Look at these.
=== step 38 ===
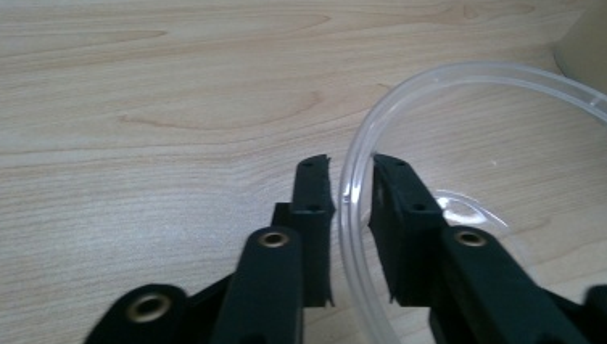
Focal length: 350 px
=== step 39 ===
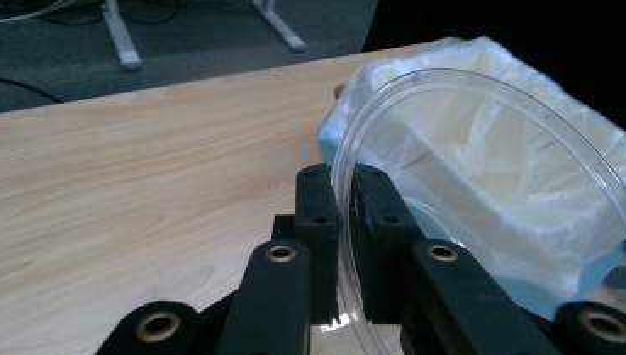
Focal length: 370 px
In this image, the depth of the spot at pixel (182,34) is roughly 1643 mm.
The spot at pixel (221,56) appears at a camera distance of 1591 mm.
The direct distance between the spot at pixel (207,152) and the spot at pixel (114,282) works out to 152 mm.
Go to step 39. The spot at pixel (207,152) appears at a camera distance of 372 mm.
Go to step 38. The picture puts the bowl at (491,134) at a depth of 189 mm.
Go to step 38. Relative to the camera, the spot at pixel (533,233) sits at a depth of 162 mm.
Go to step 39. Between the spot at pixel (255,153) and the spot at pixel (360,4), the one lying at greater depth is the spot at pixel (360,4).
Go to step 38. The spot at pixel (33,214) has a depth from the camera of 142 mm.
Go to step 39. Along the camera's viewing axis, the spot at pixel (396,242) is 79 mm out.
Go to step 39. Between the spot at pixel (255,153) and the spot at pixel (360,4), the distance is 2181 mm.
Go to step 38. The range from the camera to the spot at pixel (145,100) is 174 mm.
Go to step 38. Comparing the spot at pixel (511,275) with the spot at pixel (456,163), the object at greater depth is the spot at pixel (456,163).
